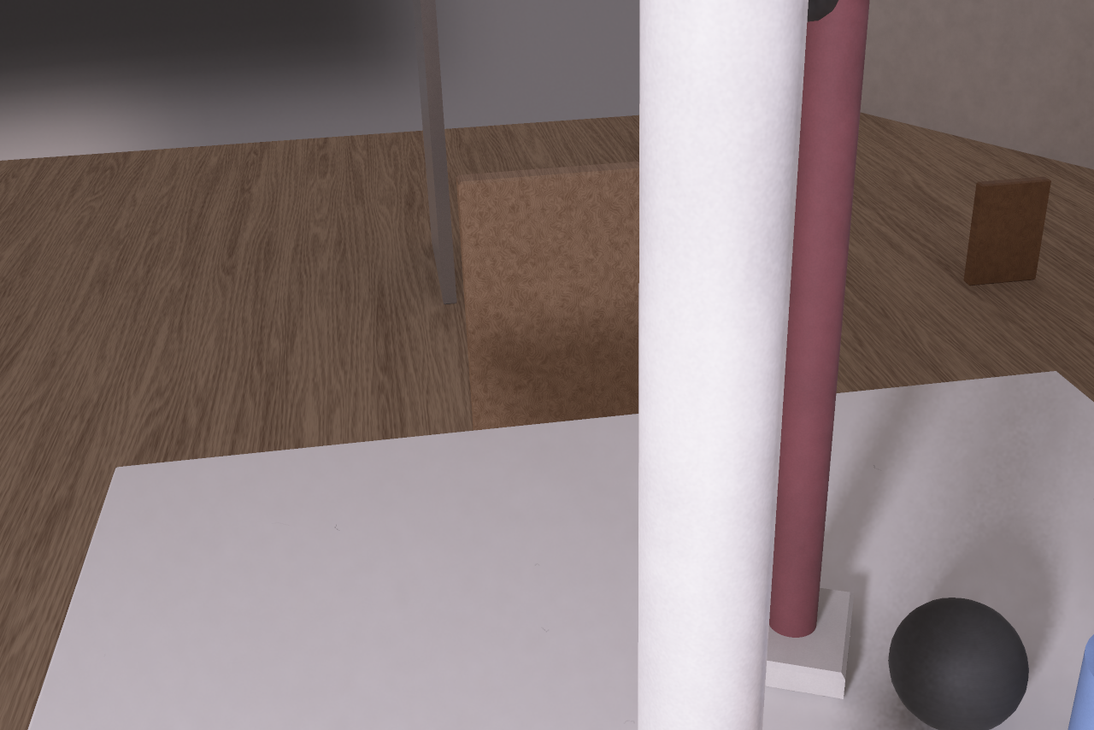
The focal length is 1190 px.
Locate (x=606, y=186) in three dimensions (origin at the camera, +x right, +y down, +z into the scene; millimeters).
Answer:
(87, -262, 1747)

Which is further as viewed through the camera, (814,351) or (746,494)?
(814,351)

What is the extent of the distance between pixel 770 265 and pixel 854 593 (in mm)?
455

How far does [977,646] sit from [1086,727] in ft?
0.16

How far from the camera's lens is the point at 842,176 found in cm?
45.3

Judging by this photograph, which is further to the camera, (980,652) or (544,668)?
(544,668)

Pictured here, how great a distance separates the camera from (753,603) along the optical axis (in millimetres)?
212

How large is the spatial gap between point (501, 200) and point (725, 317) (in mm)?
1568

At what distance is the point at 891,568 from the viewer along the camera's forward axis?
619 mm

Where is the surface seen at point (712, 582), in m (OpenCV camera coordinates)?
(0.029, 0.038, 0.206)

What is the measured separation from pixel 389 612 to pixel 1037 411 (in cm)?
43.7

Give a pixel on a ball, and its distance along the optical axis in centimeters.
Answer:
(958, 665), 48.3 centimeters

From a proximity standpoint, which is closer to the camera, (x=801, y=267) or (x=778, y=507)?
(x=801, y=267)

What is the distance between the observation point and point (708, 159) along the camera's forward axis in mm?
173

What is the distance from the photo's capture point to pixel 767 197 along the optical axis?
177 mm

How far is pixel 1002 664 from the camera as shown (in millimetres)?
483

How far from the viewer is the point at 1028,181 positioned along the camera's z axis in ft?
9.87

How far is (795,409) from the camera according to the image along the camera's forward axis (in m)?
0.50
